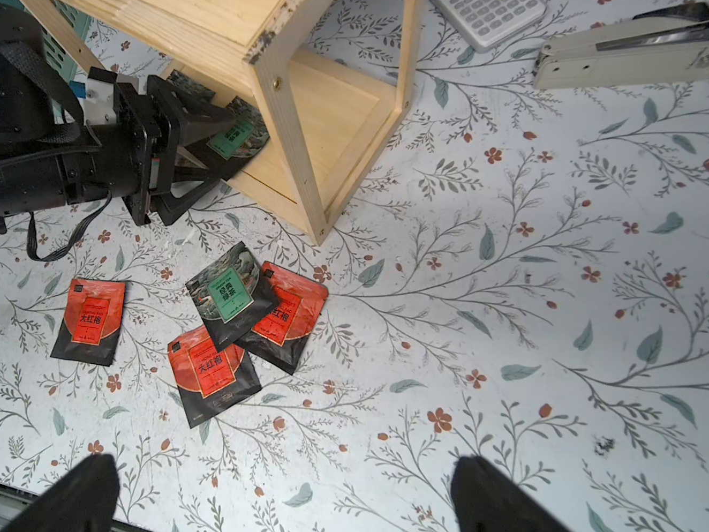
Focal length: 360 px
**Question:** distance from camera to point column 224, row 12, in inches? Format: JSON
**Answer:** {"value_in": 7.8}

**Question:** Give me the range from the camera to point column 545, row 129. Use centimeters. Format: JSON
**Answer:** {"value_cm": 41.0}

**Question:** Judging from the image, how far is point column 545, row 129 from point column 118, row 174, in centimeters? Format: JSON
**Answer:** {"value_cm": 41.4}

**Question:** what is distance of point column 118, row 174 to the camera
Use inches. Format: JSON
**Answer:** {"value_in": 10.6}

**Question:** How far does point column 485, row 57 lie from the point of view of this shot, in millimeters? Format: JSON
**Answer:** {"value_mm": 442}

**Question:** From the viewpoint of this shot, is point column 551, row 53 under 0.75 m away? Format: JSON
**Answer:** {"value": true}

